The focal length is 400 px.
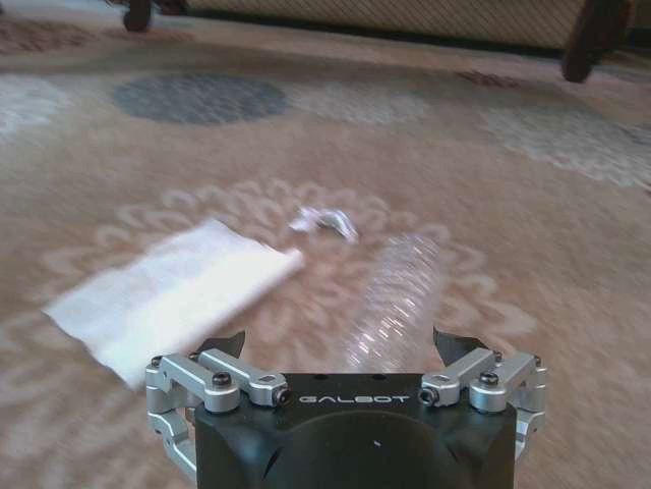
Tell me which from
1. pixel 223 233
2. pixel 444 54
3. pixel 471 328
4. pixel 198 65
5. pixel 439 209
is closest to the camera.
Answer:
pixel 471 328

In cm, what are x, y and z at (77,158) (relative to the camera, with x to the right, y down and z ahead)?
(-33.7, -12.3, 54.9)

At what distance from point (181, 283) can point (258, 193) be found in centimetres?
19.1

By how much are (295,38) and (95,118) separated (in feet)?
3.593

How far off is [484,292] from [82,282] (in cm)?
37.3

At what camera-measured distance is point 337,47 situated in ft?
4.785

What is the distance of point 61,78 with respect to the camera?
2.793ft

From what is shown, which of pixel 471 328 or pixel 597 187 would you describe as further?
pixel 597 187

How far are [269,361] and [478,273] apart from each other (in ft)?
0.782

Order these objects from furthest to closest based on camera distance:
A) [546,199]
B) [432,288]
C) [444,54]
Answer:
[444,54]
[546,199]
[432,288]

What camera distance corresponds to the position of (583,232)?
0.497m

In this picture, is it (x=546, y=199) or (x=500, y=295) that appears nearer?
(x=500, y=295)

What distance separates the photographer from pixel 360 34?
67.93 inches

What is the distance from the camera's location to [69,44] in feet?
3.690

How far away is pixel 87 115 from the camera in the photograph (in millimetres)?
689

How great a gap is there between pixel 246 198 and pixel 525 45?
1.703m

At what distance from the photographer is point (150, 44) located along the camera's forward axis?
4.005 feet

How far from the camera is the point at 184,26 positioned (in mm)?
1550

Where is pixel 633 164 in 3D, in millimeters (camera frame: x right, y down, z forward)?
(565, -149, 712)

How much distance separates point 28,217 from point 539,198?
0.647 m

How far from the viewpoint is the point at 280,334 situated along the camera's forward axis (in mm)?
323

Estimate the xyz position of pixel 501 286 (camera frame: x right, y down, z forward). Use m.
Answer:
(0.182, 0.040, 0.397)

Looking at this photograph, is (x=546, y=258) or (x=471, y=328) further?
(x=546, y=258)
